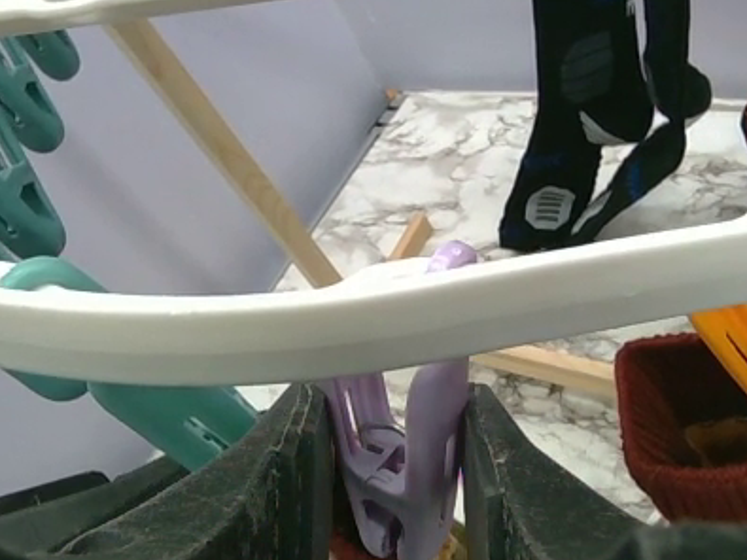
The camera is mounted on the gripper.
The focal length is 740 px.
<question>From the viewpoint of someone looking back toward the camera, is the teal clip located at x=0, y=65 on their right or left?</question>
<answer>Right.</answer>
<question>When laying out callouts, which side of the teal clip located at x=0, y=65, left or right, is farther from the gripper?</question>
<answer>Left.</answer>
